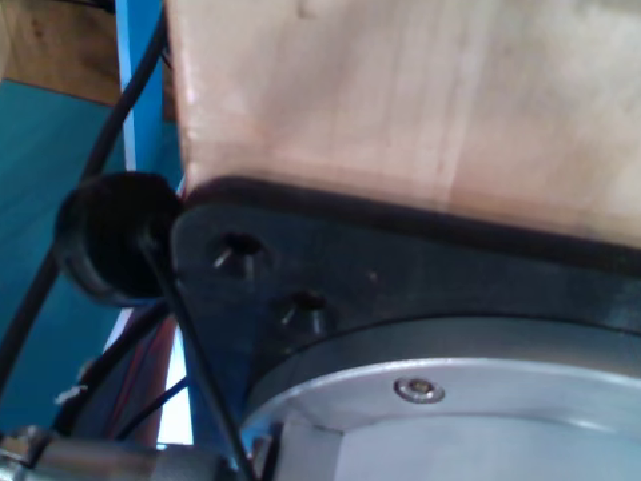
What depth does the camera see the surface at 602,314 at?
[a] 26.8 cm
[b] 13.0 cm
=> b
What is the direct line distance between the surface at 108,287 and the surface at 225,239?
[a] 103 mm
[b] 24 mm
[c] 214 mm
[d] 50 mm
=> b
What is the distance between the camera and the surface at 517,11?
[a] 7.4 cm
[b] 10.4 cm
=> b
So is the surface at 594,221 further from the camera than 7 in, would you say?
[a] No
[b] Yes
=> a
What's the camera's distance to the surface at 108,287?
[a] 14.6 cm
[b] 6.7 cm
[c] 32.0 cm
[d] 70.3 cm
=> a
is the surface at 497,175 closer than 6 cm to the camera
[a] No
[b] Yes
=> a
